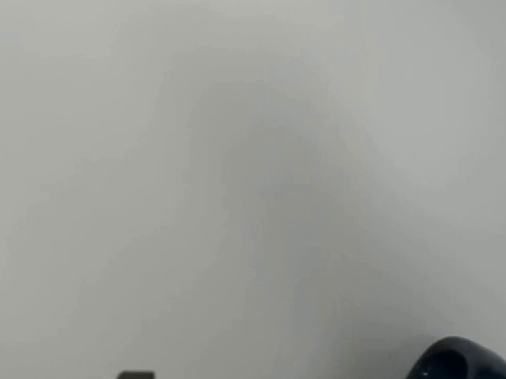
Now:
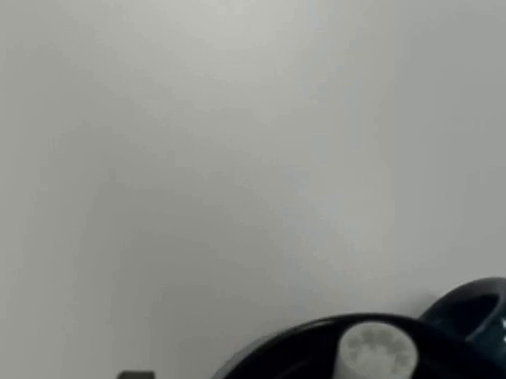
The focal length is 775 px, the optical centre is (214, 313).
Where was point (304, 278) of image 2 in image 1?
[317, 345]
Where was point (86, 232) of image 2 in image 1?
[136, 347]
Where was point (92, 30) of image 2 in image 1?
[103, 184]
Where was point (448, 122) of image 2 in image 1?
[411, 194]
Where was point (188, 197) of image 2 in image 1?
[211, 302]
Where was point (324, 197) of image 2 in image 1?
[320, 278]
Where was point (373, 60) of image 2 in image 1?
[338, 156]
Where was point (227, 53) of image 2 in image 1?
[217, 178]
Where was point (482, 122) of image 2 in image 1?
[440, 188]
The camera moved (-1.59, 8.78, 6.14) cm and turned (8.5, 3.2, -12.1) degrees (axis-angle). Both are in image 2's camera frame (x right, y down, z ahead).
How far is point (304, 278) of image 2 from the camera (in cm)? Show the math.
Same point in image 1: (317, 345)
Lens distortion: small
Without the rotation = (317, 345) rotated by (-8.5, -3.2, 12.1) degrees = (254, 477)
Shift in y = 477 - 278 = 199 px
Pixels from centre = 477 - 313 = 164 px
Depth = (focal length * move down - pixels from centre * move ahead) / shift = (775 * 8.78 - 164 * 6.14) / 199 = (6804.5 - 1006.96) / 199 = 5797.54 / 199 = 29.1 cm
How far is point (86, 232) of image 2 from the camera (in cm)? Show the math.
Same point in image 1: (136, 347)
Lens distortion: small
Without the rotation = (136, 347) rotated by (-8.5, -3.2, 12.1) degrees = (73, 441)
Shift in y = 441 - 232 = 209 px
Pixels from centre = 441 - 313 = 128 px
Depth = (focal length * move down - pixels from centre * move ahead) / shift = (775 * 8.78 - 128 * 6.14) / 209 = (6804.5 - 785.92) / 209 = 6018.58 / 209 = 28.8 cm
